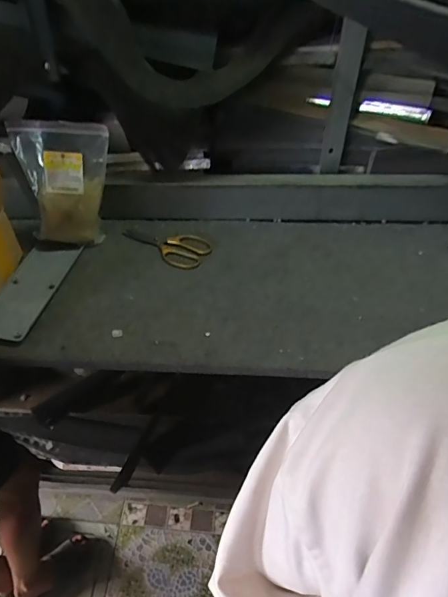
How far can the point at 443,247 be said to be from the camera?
0.875m

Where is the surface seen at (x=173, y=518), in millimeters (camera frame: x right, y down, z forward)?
(-170, 750, 1276)

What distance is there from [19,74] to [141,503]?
47.23 inches

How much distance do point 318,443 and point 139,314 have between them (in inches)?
22.55

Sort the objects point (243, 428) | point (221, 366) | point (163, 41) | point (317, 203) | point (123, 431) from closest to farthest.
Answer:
point (221, 366)
point (163, 41)
point (317, 203)
point (243, 428)
point (123, 431)

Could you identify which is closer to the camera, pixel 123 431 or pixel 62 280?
pixel 62 280

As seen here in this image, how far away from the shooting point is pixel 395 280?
0.797 metres

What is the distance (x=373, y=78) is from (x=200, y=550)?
1284 mm

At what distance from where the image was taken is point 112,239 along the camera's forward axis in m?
0.900

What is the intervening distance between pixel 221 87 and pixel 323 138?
231mm

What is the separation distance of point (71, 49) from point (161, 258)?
382 millimetres

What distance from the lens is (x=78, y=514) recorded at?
126.0 centimetres

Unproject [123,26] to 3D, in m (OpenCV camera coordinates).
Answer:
(-0.175, -0.439, 0.784)

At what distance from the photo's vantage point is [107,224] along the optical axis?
929 mm

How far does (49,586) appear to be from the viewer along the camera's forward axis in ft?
3.449

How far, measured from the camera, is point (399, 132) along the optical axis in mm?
889

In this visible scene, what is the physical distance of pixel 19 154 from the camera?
806mm

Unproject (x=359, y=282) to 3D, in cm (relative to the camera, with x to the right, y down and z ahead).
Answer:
(23.9, -1.7, 79.0)

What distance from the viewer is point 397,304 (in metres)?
0.757

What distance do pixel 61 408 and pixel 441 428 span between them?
1.009 m

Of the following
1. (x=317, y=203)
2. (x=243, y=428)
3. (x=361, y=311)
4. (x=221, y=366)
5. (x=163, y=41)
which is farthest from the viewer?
(x=243, y=428)

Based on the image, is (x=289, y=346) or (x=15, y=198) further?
(x=15, y=198)

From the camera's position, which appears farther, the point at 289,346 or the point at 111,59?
the point at 111,59
